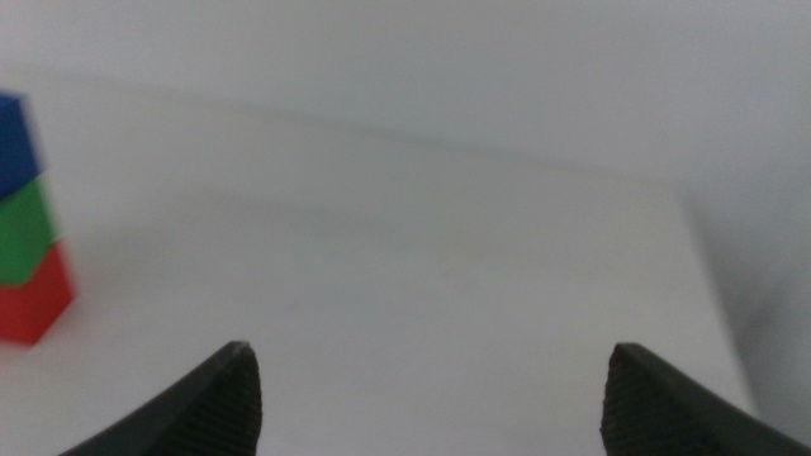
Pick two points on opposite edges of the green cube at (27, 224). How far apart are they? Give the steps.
Actual size ≈ 6.0 cm
Endpoints: (27, 184), (27, 280)
Size in pixels = 280 − 184 = 96 px
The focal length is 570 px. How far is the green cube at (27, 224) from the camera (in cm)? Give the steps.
Depth = focal length × actual size / size in pixels = 570 × 6.0 / 96 = 35.6 cm
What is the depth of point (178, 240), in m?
0.458
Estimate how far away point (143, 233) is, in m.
0.458
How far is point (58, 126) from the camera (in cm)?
55.7
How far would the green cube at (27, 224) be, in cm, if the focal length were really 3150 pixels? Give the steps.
Depth = focal length × actual size / size in pixels = 3150 × 6.0 / 96 = 196.9 cm
